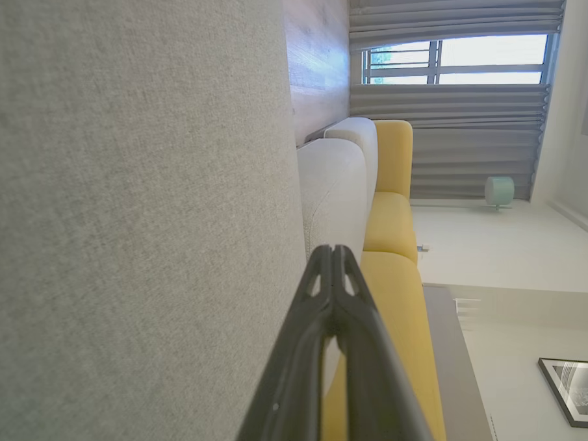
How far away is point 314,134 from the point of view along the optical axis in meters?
2.001

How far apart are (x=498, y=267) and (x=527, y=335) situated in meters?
0.484

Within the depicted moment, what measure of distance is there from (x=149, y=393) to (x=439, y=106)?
149.12 inches

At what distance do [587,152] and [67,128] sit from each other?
3938 millimetres

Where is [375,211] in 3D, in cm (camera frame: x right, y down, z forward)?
(61.0, -6.9, 234.2)

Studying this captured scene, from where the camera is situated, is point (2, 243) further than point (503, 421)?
No

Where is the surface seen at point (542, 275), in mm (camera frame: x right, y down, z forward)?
(1667, 366, 1927)

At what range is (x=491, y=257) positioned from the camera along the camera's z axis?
7.305 ft

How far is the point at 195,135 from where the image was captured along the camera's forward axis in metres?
0.179

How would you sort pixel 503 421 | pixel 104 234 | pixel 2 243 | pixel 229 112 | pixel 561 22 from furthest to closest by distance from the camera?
pixel 561 22, pixel 503 421, pixel 229 112, pixel 104 234, pixel 2 243

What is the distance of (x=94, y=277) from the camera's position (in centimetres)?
12.5

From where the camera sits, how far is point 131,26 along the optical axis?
139 mm

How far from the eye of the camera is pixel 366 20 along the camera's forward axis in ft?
10.635

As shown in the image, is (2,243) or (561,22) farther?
(561,22)

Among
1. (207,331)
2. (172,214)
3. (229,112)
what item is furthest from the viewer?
(229,112)

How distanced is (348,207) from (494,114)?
10.394 feet

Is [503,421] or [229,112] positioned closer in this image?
[229,112]

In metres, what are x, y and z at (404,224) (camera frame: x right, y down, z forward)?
(0.756, 0.026, 2.112)

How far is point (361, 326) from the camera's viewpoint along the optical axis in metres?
0.068

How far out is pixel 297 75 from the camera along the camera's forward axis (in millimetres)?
1605

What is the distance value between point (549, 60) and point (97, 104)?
4.190m

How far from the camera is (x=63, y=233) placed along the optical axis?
115 mm

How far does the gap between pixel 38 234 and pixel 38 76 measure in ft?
0.163
